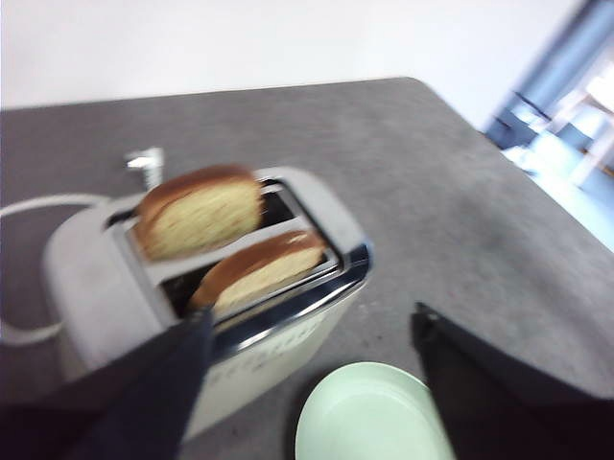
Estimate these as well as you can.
### If the robot turns its camera a little to the left, does the toaster move toward the middle of the view?
yes

### If the toaster were pushed to the right in the image, would it end up nearer the photo's centre?
yes

